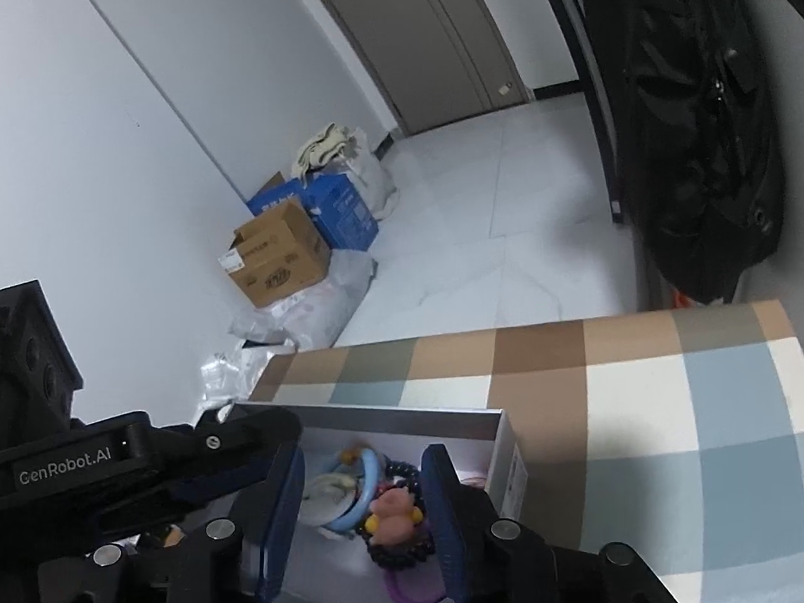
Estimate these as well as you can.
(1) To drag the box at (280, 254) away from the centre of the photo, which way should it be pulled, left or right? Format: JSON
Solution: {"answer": "left"}
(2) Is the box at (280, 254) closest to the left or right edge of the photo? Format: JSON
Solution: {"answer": "left"}
